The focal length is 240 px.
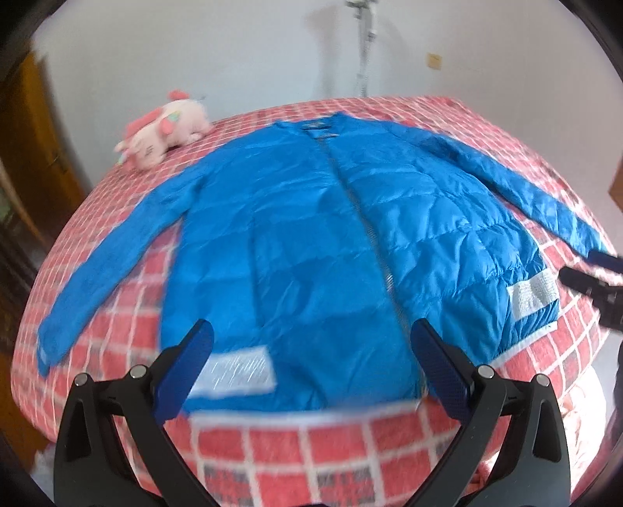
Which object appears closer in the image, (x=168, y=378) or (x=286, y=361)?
(x=168, y=378)

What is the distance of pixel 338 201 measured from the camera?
0.283 m

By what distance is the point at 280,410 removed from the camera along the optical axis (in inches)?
5.75

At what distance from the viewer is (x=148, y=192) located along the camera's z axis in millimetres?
424

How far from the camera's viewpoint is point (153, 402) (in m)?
0.052

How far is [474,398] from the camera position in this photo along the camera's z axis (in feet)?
0.175

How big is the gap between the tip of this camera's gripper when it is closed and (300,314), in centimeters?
7.0

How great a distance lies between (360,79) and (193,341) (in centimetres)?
116.0

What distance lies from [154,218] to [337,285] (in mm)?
287

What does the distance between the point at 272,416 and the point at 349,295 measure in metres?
0.117

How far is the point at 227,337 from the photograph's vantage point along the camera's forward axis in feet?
0.624

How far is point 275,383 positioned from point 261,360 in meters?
0.024

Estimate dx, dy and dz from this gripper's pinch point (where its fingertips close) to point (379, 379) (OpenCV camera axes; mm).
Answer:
(48, 54, 22)

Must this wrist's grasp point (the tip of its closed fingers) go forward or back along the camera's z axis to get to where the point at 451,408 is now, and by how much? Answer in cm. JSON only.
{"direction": "back", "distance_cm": 7.0}

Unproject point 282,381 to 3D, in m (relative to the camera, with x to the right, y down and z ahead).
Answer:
(-0.024, 0.094, 0.163)

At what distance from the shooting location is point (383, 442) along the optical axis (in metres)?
0.136

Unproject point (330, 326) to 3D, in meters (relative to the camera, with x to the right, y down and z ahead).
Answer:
(0.014, 0.056, 0.185)

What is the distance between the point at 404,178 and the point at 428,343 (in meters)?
0.264

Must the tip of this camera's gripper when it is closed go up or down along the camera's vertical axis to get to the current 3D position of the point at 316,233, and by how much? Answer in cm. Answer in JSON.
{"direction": "up", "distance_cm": 5.9}

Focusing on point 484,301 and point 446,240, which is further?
point 446,240

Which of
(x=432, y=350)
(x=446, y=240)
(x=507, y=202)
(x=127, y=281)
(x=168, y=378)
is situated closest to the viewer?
(x=168, y=378)

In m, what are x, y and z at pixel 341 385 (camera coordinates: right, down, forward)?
(0.020, 0.089, 0.149)

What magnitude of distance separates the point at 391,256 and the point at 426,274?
0.040 m

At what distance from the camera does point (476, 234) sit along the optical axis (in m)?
0.227

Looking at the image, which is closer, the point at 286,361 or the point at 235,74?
the point at 286,361

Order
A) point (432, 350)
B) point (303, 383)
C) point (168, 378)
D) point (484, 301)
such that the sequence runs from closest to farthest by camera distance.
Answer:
point (168, 378) < point (432, 350) < point (303, 383) < point (484, 301)

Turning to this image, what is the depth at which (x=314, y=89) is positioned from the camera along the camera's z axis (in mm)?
1014
